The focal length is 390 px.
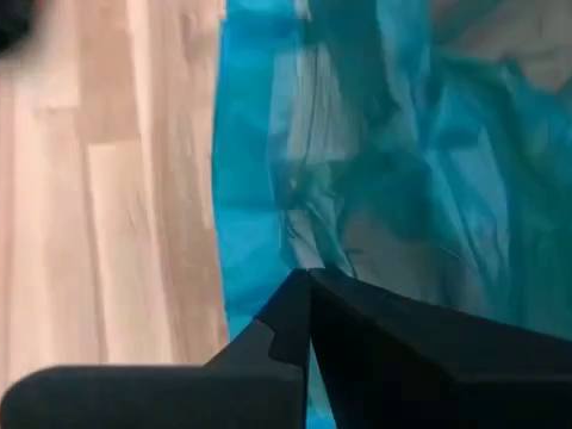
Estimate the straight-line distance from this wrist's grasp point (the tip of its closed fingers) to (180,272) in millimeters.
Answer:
223

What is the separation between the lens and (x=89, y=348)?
0.298 metres

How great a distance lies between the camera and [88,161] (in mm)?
315

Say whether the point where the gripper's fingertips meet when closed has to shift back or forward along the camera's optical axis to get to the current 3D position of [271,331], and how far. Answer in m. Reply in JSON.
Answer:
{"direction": "back", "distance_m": 0.041}

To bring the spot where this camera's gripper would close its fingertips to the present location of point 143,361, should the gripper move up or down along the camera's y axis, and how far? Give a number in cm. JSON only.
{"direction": "down", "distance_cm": 9.8}

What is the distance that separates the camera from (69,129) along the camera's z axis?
0.317 m

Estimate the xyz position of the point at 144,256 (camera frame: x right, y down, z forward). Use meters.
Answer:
(-0.116, 0.035, 0.309)

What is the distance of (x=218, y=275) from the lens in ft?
1.024

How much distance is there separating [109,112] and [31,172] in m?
0.081

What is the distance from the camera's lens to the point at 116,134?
31.9 cm

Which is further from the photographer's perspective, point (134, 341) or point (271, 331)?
point (134, 341)

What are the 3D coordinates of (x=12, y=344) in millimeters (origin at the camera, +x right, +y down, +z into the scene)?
(-218, 104, 293)

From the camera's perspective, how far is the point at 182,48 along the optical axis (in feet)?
1.088

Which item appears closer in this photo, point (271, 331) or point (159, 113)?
point (271, 331)

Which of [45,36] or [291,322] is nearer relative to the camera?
[291,322]

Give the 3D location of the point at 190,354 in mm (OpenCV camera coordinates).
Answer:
(-77, 112, 304)

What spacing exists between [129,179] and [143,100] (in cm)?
6.9

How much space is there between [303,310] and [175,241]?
0.828ft

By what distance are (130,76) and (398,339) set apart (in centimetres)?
33.5

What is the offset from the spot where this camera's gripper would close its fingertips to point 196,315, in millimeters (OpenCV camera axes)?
(-79, 62, 198)

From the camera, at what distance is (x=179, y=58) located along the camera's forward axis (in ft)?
1.084

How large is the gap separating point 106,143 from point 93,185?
0.037 m

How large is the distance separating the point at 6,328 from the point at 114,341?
8.7cm

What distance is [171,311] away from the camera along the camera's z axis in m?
0.306

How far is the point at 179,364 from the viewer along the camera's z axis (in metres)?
0.302
